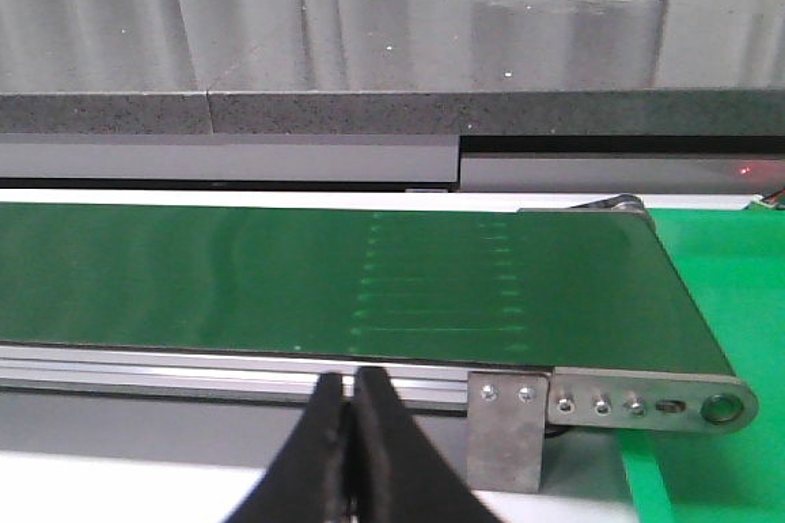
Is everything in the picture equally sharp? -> No, the nearest dark shape at the bottom is blurry.
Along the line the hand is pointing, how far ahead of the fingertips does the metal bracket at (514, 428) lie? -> about 154 millimetres
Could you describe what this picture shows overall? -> A flat green conveyor belt with a metal side frame runs across a pale surface, with a bright green area to its right. Behind it is a speckled grey stone-like ledge above pale panels, and a small red light glows near the right edge. Dark, blurry gripper fingers poke up from the bottom of the view.
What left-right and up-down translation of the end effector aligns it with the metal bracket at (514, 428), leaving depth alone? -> right 71 millimetres, then down 114 millimetres
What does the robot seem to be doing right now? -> The gripper appears to be held in front of an empty conveyor belt, but no specific task is clear.
